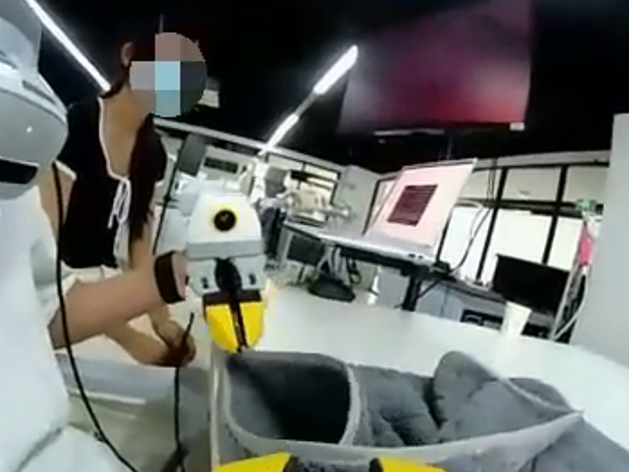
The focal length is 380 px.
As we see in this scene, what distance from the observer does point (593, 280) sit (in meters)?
2.244

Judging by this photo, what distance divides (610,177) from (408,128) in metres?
2.514

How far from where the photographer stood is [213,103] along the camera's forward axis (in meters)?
5.539

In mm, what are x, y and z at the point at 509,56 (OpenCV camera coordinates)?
(400, -392, 663)

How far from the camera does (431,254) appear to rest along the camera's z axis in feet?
2.510

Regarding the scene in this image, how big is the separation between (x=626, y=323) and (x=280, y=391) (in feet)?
9.075

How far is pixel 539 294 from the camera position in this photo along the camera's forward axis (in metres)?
3.124

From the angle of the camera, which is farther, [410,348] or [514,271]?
[514,271]

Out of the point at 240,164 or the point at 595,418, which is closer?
the point at 595,418

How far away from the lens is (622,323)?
1931 mm

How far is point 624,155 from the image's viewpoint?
85.94 inches

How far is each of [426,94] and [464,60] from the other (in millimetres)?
129

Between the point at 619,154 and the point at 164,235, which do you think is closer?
the point at 619,154

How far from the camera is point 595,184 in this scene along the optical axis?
3.144 metres

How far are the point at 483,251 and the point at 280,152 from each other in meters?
4.005

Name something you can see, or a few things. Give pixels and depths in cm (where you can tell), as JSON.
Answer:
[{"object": "lit monitor", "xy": [419, 204], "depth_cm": 90.7}, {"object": "towel", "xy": [536, 456]}]

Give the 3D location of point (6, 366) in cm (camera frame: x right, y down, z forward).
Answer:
(-20.4, 7.6, 17.7)

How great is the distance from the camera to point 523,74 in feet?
2.071
